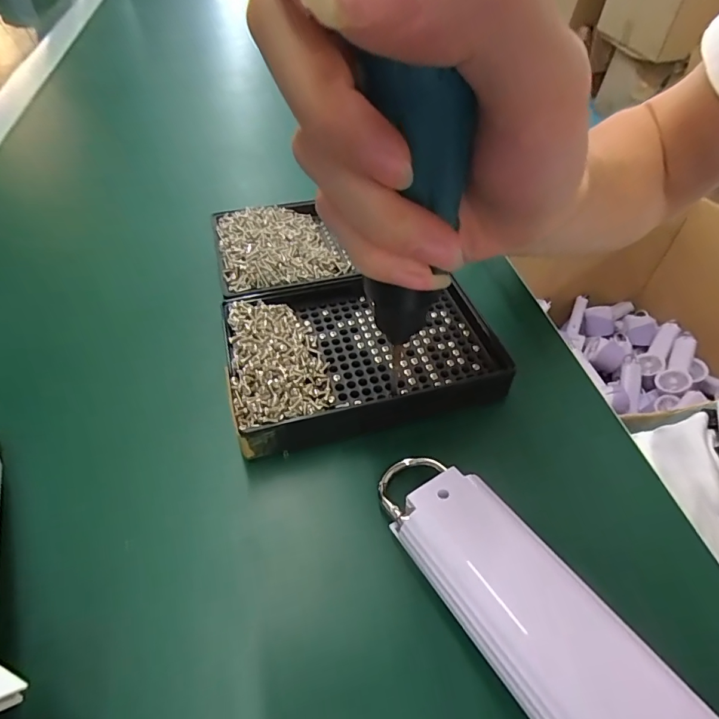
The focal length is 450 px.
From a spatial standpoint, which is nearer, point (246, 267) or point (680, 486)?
point (246, 267)

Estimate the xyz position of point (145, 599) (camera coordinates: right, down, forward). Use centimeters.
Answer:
(-24.3, 27.2, 50.9)

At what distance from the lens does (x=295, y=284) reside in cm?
25.5

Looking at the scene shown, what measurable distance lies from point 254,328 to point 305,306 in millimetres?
40

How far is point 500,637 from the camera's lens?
0.136 m

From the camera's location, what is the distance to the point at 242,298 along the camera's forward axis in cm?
24.5

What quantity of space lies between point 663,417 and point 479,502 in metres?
0.539

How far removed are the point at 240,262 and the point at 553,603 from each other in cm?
21.9

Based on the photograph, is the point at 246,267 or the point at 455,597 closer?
the point at 455,597

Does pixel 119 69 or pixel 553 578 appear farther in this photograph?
pixel 119 69

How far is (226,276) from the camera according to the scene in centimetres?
25.5

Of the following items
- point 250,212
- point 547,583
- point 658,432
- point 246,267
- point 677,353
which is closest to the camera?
point 547,583

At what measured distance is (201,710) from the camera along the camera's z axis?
477 mm

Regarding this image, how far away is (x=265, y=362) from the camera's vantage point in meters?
0.210

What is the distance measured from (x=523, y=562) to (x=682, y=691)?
50 millimetres

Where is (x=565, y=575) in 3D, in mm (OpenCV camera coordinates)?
(69, 72, 150)

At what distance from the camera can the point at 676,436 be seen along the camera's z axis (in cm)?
32.8

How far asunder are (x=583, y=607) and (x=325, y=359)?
0.148m

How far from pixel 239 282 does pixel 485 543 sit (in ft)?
0.593

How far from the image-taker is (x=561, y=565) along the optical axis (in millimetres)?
152

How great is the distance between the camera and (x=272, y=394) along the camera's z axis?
0.202 metres

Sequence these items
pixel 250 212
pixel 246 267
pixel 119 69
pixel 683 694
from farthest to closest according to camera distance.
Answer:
pixel 119 69, pixel 250 212, pixel 246 267, pixel 683 694

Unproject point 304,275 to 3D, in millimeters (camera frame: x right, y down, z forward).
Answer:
(-32, -49, 261)
